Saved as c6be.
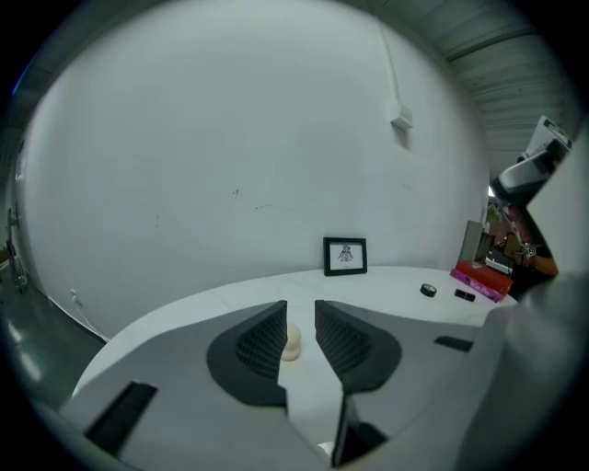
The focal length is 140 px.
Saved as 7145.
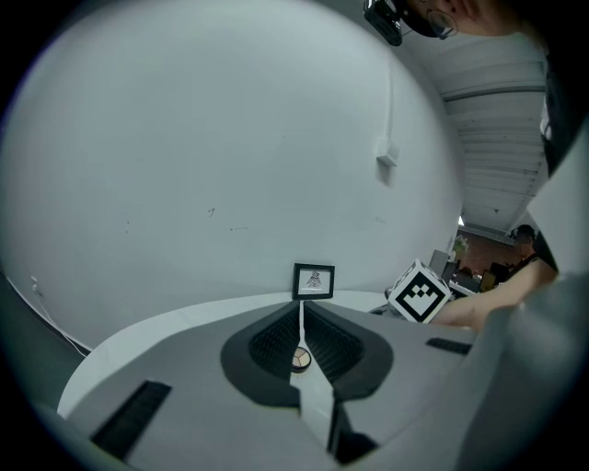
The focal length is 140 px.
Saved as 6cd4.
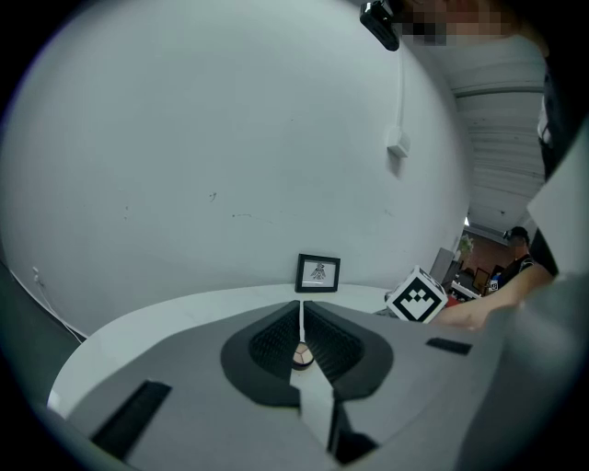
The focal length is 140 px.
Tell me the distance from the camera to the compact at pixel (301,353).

Somewhere near 195 millimeters.

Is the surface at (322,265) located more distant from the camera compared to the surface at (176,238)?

Yes

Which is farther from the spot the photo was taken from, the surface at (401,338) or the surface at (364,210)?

The surface at (364,210), by depth.

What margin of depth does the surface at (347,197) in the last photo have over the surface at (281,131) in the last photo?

Something like 114 millimeters.

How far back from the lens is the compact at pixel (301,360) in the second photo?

I'd estimate 206 millimeters.

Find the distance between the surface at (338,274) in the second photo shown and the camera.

Depth: 509 millimeters.

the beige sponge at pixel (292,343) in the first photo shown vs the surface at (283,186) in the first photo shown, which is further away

My answer is the surface at (283,186) in the first photo shown.

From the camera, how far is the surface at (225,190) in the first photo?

330 millimeters from the camera.

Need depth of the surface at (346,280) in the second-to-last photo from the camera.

Maybe 534 millimeters.

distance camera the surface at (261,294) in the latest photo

Somewhere near 340 millimeters.

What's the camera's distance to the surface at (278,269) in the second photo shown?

413 millimeters.

